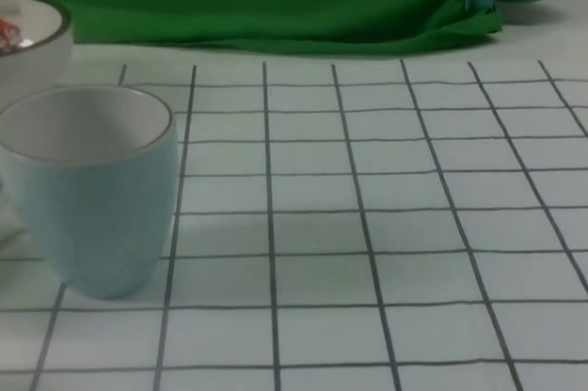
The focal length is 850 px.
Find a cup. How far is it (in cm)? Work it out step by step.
Pixel: (86, 135)
Edges: (79, 86), (103, 298)
Span in pixels = sqrt((103 - 79)^2 + (298 - 86)^2) = 213 px
Physical span: about 9.3 cm
Depth = focal length * physical span / span in pixels = 850 * 9.3 / 213 = 37.1 cm
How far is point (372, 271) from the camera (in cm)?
39.6
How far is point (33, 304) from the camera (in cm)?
37.5
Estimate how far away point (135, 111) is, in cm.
37.3
